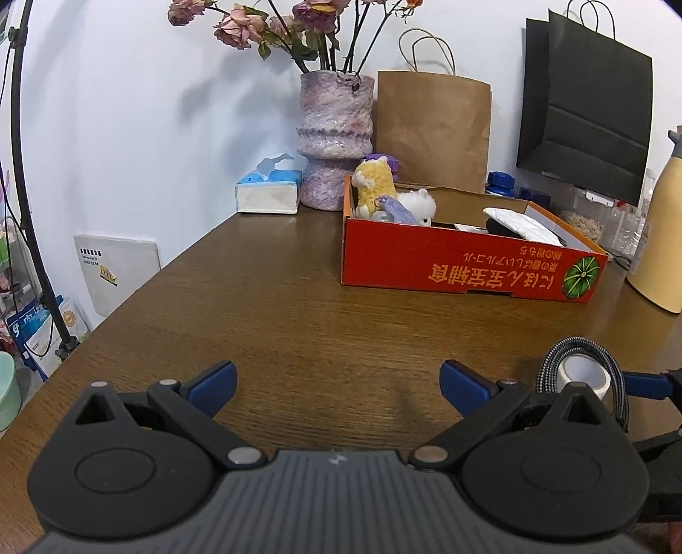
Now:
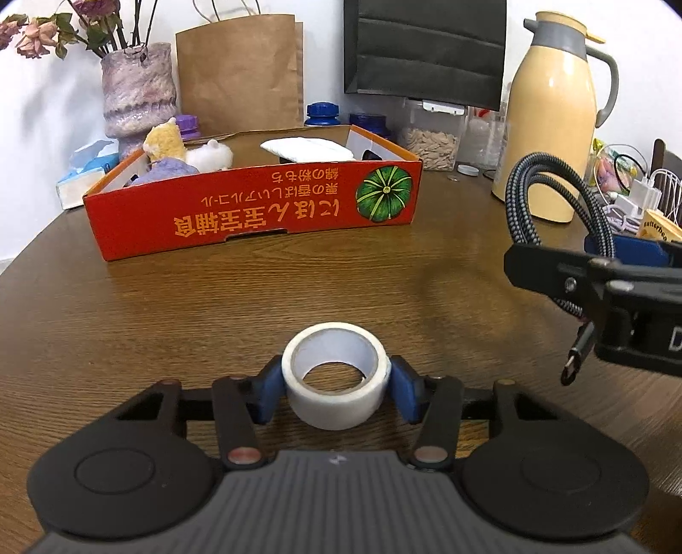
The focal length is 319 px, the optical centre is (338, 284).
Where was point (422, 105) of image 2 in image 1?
[585, 194]
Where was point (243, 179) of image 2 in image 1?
[499, 246]
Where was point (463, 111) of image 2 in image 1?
[613, 203]
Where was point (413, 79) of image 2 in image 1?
[582, 170]
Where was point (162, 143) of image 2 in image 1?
[378, 179]
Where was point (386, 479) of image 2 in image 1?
on the gripper
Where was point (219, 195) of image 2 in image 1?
[478, 254]
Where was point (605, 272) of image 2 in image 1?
out of view
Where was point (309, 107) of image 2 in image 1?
[490, 174]
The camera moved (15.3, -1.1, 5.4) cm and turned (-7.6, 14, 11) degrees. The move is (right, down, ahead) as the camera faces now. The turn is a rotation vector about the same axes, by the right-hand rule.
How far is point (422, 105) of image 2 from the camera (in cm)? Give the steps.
In image 1: (585, 194)
Lens distortion: too large to triangulate
Depth by eye ≈ 42.4 cm
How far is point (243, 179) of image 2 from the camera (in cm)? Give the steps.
In image 1: (499, 246)
Lens distortion: too large to triangulate
Depth by eye ≈ 24.7 cm
